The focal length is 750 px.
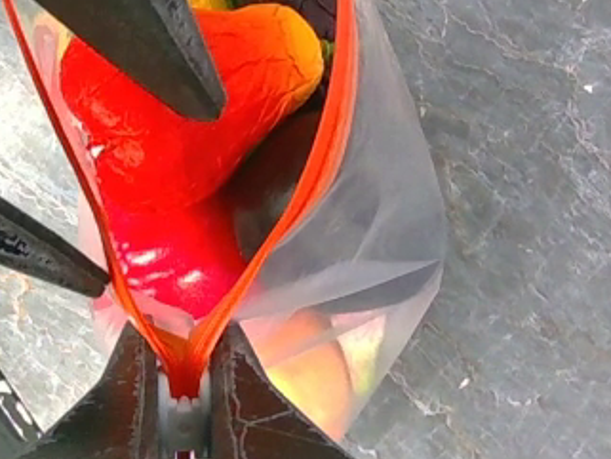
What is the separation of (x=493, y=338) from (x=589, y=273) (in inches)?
2.18

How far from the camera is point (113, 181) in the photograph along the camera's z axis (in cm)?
19.3

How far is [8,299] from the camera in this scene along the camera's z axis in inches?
14.92

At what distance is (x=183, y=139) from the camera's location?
19.2 centimetres

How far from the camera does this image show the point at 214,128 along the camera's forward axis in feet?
0.65

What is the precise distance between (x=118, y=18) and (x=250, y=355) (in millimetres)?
59

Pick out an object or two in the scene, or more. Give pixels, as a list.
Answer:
- zip-top bag (372,225)
- zipper (343,54)

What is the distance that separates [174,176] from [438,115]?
21.0cm

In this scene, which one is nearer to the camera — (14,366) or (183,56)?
(183,56)

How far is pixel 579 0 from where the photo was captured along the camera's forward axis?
0.38 metres

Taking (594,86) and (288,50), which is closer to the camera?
(288,50)

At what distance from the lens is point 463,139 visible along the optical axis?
0.38 metres

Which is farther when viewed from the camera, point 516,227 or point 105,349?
point 516,227

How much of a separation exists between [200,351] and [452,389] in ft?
0.94

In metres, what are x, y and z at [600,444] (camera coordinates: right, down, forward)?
(0.147, 0.109, 0.396)

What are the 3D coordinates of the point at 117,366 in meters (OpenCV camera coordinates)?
(-0.030, 0.022, 0.114)

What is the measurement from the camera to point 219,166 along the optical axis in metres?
0.20

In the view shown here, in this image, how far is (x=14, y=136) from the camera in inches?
14.59
